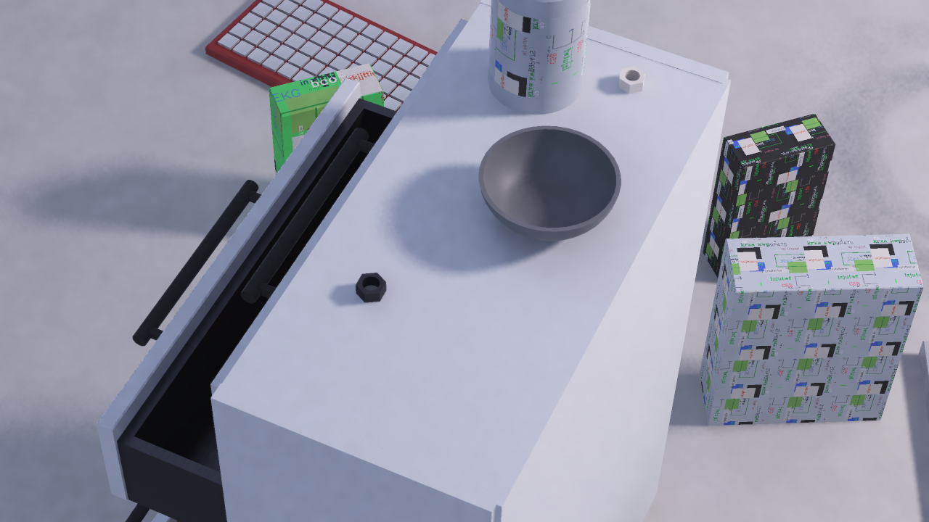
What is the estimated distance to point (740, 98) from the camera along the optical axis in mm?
1998

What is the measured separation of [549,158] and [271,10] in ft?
2.861

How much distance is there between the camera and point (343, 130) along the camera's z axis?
1.438m

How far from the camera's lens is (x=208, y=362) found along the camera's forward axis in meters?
1.338

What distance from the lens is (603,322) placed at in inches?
46.26

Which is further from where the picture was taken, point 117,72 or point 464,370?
point 117,72

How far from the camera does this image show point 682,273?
139.6 cm

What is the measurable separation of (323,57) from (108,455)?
31.69 inches

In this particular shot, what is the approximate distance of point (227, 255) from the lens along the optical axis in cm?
133.9

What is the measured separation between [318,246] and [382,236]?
4.0 cm

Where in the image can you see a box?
(768, 184)

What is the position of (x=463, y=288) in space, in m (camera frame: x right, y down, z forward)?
(-0.001, 0.017, 1.181)

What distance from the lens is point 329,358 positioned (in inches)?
45.07

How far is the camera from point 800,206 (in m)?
1.792

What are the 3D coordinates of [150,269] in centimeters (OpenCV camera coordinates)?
(-29.6, 0.8, 183.6)

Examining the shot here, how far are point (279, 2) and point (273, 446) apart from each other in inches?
39.26

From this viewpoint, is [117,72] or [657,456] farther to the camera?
[117,72]

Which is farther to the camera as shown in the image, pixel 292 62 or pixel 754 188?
pixel 292 62
